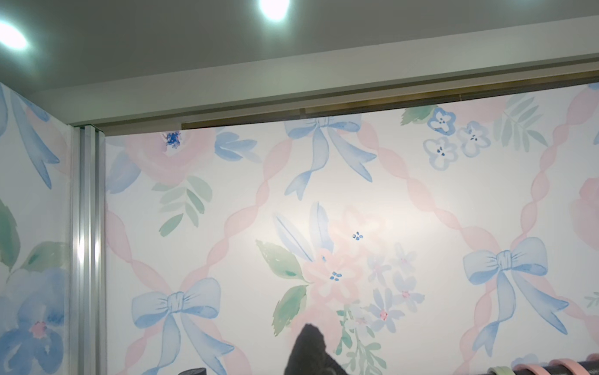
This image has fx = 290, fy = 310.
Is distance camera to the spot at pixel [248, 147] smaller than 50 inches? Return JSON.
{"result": true}
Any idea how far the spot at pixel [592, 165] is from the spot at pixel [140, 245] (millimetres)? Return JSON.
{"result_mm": 788}
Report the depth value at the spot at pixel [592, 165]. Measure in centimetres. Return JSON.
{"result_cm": 48.5}
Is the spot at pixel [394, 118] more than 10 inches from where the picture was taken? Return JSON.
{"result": true}
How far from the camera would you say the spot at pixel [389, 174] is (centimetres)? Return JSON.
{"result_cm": 51.0}
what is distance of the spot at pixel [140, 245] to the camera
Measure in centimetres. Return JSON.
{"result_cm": 48.8}
